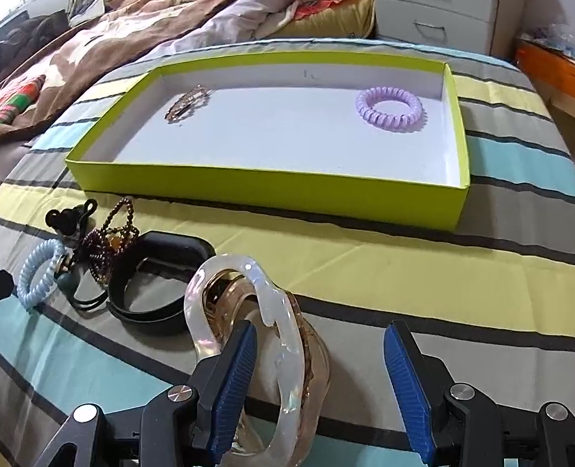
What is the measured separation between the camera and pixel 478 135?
20.7cm

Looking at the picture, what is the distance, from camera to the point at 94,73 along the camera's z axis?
1.892ft

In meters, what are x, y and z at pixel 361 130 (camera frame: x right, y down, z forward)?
(0.051, -0.073, 0.221)

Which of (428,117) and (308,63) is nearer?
(428,117)

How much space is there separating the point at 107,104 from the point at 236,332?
37.1 cm

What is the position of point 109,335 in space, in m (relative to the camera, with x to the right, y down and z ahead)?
(-0.099, 0.054, 0.157)

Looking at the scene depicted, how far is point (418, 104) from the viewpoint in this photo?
0.735ft

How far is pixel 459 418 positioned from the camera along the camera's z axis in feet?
0.211

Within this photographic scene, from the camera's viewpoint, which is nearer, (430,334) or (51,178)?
(430,334)

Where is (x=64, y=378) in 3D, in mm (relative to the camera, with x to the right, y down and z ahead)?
(-129, 79, 143)

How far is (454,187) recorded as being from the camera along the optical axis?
5.38 inches

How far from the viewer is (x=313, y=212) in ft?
0.592

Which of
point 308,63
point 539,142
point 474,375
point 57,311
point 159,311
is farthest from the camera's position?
point 308,63

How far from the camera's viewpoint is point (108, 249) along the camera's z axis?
0.172 m

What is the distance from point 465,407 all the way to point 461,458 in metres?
0.017

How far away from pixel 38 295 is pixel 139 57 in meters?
0.619

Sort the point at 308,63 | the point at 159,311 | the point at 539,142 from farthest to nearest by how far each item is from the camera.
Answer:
the point at 308,63 → the point at 539,142 → the point at 159,311

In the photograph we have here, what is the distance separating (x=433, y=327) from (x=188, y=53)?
1.440 feet

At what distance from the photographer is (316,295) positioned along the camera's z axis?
0.153 metres

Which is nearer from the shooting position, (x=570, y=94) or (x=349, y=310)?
(x=349, y=310)

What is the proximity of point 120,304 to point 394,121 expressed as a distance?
0.212 meters

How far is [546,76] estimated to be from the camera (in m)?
0.731

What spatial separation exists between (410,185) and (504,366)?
94 millimetres
